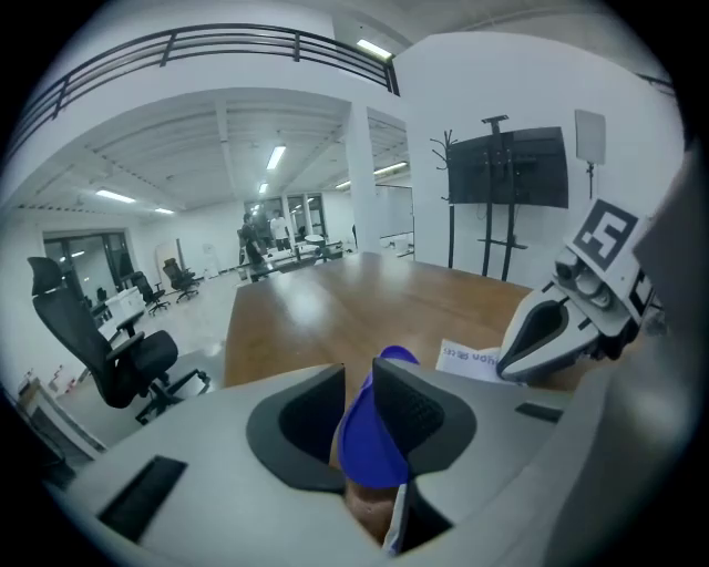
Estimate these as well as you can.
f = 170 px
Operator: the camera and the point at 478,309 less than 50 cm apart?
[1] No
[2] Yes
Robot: 2
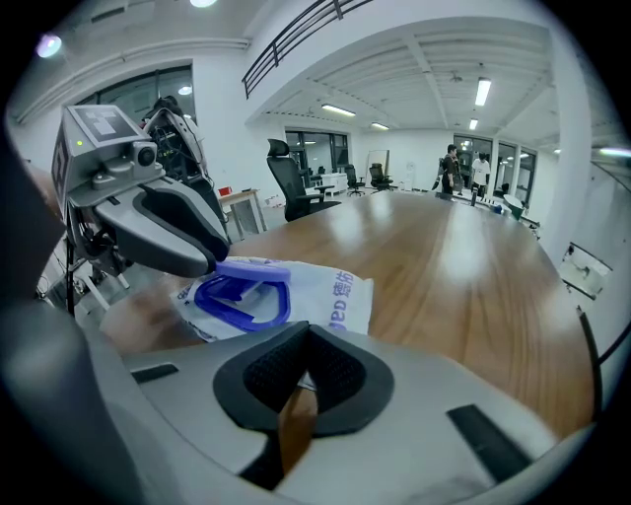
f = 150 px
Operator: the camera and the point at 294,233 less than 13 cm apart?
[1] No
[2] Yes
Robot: 1
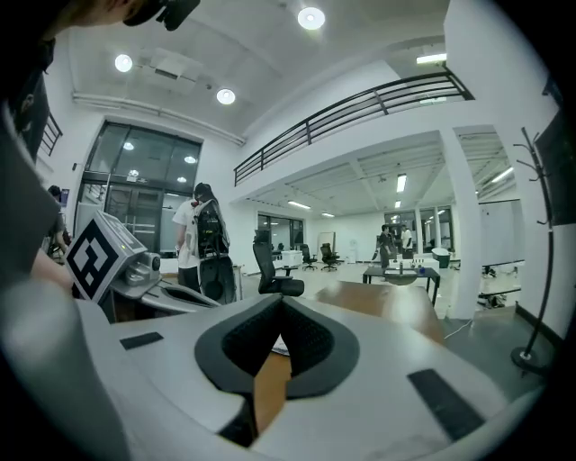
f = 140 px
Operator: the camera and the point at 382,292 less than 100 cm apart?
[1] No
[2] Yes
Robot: 2
